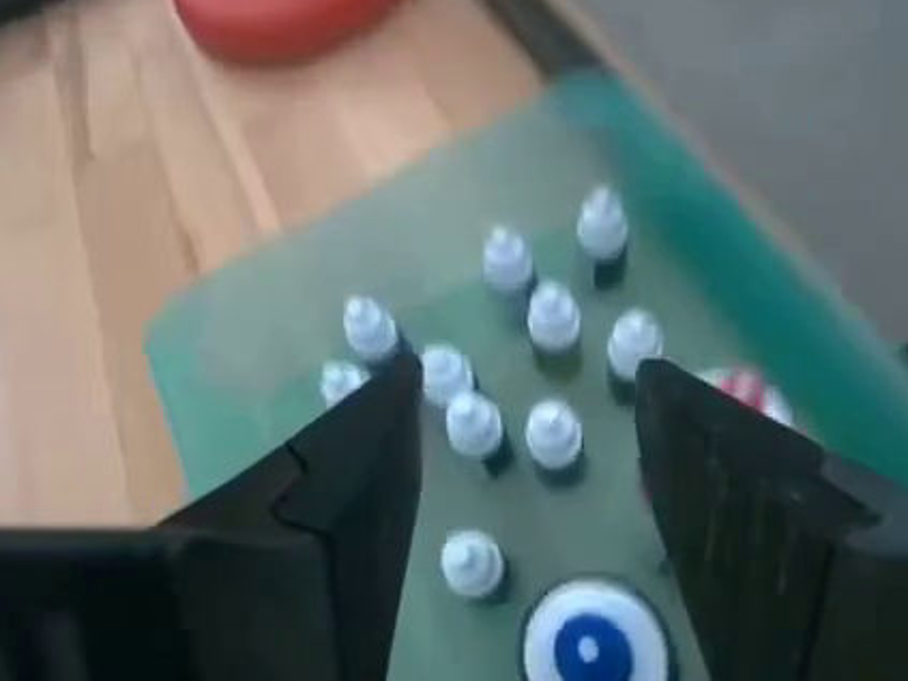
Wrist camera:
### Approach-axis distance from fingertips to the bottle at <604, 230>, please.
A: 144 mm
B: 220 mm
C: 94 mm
A

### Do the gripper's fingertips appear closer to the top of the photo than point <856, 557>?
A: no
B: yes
B

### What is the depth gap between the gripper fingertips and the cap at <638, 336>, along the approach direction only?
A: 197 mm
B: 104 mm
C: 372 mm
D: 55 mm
B

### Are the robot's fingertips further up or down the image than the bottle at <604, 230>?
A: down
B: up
A

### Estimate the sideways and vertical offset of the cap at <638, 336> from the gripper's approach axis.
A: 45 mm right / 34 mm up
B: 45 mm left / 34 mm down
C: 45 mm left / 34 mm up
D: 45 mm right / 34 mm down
D

